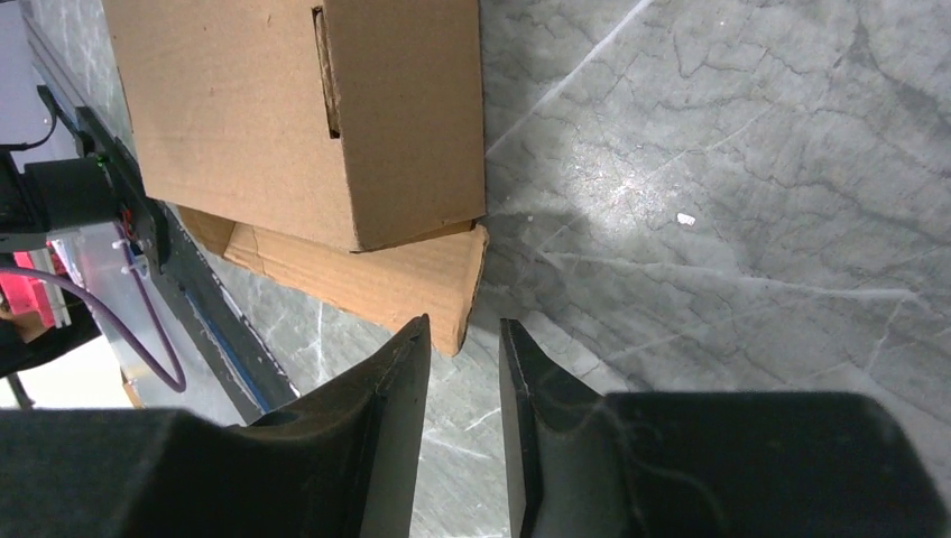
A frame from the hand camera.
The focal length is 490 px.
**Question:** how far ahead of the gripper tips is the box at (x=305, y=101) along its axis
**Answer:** That'd be 31 millimetres.

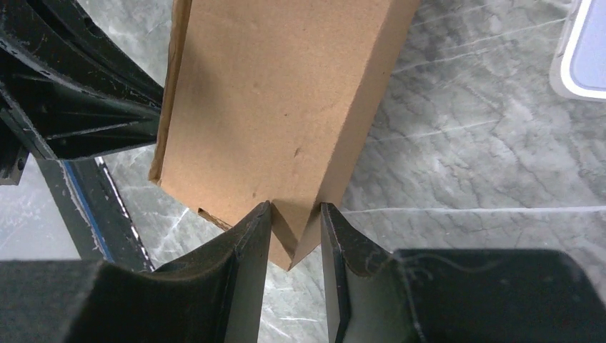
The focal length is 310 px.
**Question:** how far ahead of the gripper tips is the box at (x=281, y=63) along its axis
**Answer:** That'd be 37 millimetres.

